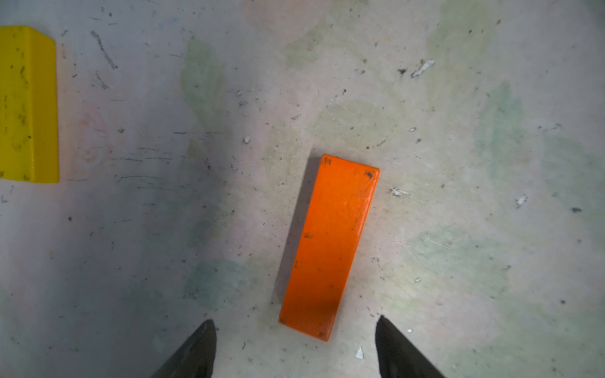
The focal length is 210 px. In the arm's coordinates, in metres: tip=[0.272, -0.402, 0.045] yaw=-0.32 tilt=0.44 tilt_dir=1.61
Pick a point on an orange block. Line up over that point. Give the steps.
Orange block: at (345, 183)
Going straight down, the gripper lands at: (300, 304)
Offset right in the image ≈ 0.023 m
Offset up in the image ≈ 0.058 m
Image right, in the arm's axes = (cos(yaw), sin(yaw)) = (cos(-0.32), sin(-0.32)) = (0.949, -0.315)
Image up, in the arm's axes = (-sin(yaw), cos(yaw)) = (0.315, 0.949)
Move = offset right × image right + offset up × image up = 0.023 × (0.949, -0.315) + 0.058 × (0.315, 0.949) = (0.040, 0.048) m
New position = tip + move = (0.272, -0.402) + (0.040, 0.048) = (0.312, -0.354) m
Distance to move = √(0.040² + 0.048²) = 0.062 m
Lined up to begin with (within 0.02 m)? 0.062 ≥ 0.02, so no
